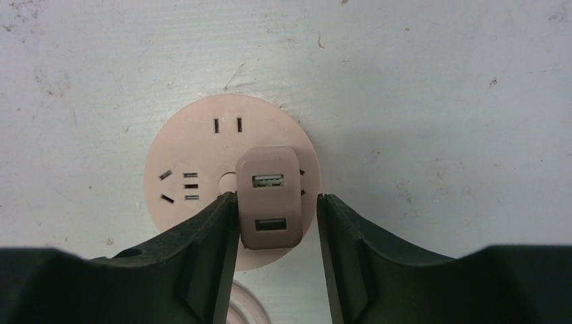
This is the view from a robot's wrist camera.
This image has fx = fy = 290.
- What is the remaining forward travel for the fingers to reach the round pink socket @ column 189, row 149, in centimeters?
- Roughly 2.7 cm.
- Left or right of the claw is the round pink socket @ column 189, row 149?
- Confirmed: left.
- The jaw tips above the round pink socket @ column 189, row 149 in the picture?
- No.
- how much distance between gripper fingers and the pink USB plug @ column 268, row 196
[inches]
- approx 0.7 in
